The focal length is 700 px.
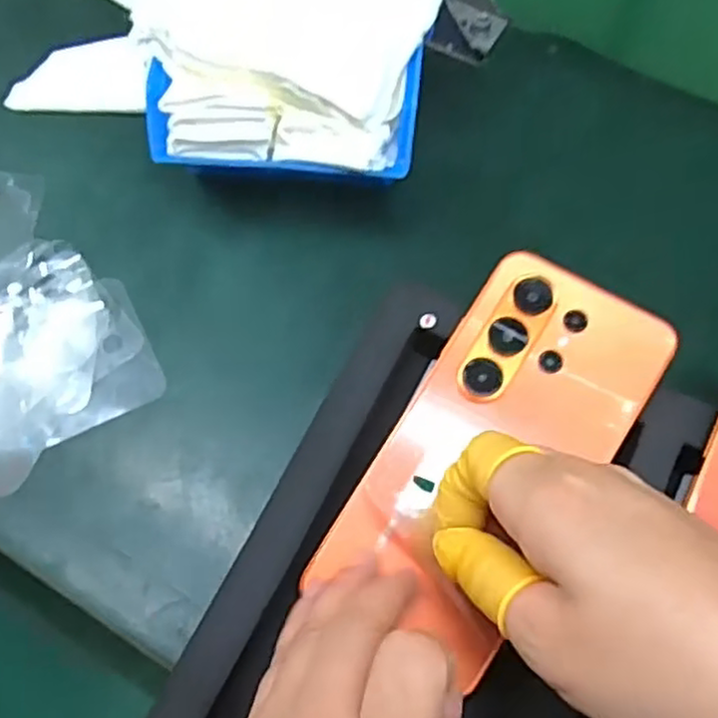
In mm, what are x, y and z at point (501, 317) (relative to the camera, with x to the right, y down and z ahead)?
(56, -15, 295)

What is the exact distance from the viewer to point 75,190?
37.8cm

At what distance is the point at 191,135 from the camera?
32.8cm

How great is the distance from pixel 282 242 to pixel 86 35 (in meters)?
0.197

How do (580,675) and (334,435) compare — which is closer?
(580,675)

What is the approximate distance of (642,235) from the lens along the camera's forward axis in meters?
0.369

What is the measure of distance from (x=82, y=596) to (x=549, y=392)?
213mm

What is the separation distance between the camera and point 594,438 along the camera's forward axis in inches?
10.97

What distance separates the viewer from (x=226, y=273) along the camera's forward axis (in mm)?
358

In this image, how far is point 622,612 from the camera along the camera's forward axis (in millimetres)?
170

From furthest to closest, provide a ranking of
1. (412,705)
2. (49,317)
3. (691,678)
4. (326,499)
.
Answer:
1. (49,317)
2. (326,499)
3. (412,705)
4. (691,678)

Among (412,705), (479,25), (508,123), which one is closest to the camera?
(412,705)

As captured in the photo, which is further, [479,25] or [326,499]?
[479,25]

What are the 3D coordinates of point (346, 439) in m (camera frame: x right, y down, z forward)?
(-0.006, 0.034, 0.282)

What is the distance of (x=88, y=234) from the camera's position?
362 mm

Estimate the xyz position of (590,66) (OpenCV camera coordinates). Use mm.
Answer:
(124, -155, 420)

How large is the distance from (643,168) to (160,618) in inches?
12.74

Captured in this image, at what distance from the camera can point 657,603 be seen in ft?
0.550

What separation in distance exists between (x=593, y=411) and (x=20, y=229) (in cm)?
29.5

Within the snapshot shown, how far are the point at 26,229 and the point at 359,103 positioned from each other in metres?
0.182

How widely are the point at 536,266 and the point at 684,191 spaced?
128mm

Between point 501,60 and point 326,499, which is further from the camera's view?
point 501,60

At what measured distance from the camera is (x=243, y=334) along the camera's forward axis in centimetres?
34.2
